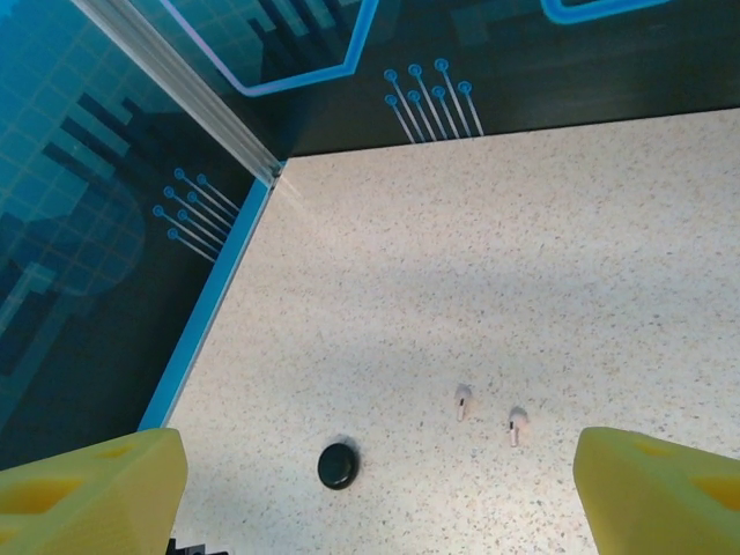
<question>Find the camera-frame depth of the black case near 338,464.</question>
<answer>0.492 m</answer>
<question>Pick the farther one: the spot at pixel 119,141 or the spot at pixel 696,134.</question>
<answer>the spot at pixel 119,141</answer>
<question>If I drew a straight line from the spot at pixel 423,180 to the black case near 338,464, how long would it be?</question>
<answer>0.399 m</answer>
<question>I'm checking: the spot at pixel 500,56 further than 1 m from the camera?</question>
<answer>no</answer>
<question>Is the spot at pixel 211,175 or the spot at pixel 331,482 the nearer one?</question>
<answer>the spot at pixel 331,482</answer>
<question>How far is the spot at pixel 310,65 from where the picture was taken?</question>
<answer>0.632 m</answer>
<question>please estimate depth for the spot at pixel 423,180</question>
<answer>0.657 m</answer>
